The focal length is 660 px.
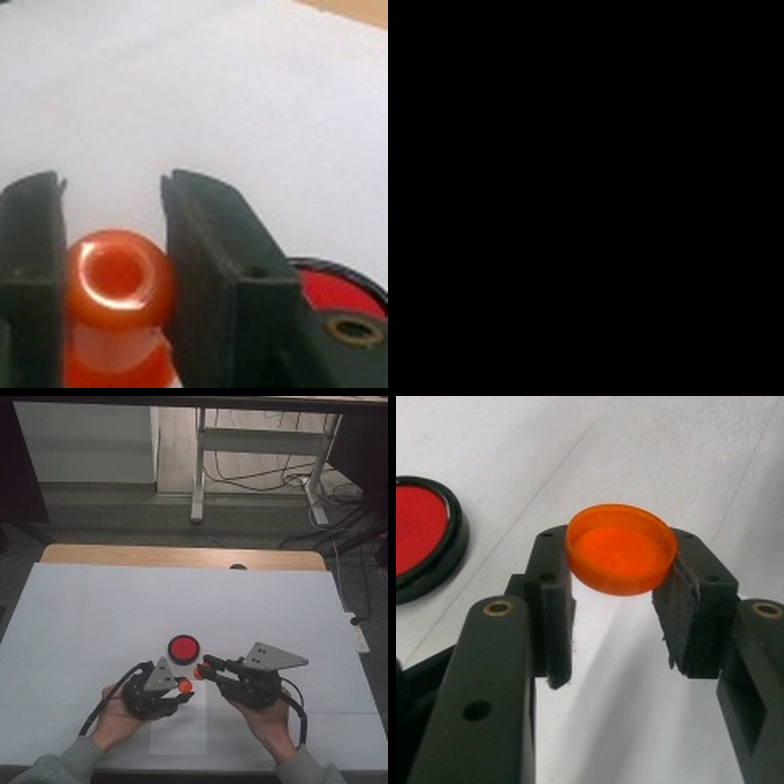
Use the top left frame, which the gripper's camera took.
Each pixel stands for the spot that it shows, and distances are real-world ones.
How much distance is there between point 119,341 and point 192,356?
0.038 ft

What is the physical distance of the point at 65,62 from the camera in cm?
45.0

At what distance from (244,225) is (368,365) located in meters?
0.026

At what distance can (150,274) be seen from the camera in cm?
9.5

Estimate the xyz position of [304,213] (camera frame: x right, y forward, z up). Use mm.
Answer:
(49, 322, -9)

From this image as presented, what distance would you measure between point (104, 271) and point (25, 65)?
0.382m

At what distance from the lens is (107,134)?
1.231 ft

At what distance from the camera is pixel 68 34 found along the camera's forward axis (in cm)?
48.6

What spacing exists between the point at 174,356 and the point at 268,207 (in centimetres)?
23.4

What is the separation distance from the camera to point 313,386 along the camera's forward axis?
6.8 cm

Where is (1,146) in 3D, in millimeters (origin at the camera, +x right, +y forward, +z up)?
(-110, 365, 27)

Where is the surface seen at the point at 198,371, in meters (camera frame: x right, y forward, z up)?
(0.000, 0.086, -0.022)

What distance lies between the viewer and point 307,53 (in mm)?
456

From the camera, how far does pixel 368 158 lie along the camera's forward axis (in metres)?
0.359

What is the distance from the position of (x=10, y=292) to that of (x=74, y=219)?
24.7 centimetres

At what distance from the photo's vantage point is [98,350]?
9.4cm

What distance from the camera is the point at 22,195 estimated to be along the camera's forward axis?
0.094 metres

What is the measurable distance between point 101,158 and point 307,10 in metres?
0.236
